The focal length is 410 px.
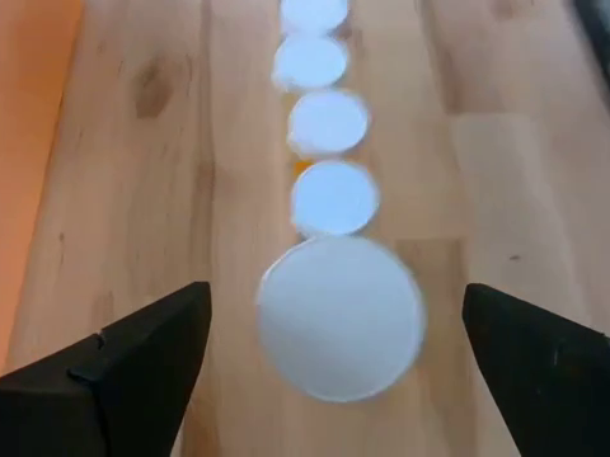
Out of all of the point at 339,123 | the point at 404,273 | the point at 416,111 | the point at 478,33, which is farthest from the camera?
the point at 478,33

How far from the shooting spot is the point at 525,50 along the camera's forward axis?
0.831 ft

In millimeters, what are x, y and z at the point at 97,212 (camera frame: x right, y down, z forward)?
(-102, -8, 202)

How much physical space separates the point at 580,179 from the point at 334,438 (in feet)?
0.598

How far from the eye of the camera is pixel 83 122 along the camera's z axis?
223mm

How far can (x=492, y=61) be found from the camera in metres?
0.249

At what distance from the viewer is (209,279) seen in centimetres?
19.2

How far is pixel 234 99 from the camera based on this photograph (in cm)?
23.3

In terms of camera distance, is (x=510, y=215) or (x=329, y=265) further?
(x=510, y=215)

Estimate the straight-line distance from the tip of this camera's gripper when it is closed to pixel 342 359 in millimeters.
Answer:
16

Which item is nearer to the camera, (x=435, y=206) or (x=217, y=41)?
(x=435, y=206)

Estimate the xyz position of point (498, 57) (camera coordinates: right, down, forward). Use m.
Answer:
(0.119, -0.105, 0.250)

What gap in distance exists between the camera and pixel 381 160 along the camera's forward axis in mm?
219

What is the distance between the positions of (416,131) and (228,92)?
4.26 inches

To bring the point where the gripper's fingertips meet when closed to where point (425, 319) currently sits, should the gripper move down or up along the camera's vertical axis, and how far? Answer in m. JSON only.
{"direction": "down", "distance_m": 0.021}

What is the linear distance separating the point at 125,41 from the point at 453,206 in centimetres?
21.3

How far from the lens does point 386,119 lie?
0.753 ft

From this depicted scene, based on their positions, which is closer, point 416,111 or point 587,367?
point 587,367

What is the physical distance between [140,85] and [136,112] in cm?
1.9

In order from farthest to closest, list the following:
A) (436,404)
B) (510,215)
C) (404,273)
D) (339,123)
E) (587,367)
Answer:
(510,215)
(436,404)
(339,123)
(404,273)
(587,367)

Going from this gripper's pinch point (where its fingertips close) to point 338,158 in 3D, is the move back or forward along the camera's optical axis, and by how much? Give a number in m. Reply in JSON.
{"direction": "forward", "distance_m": 0.036}

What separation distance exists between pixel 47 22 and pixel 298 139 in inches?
6.48

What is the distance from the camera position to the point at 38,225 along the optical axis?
0.199 metres

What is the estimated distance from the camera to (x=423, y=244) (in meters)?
0.200

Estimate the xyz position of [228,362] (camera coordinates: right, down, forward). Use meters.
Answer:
(-0.033, 0.058, 0.177)

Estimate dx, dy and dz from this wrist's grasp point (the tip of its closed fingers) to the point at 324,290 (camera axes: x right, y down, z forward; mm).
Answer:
(-5, -2, 9)

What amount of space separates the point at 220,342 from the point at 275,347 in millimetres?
78
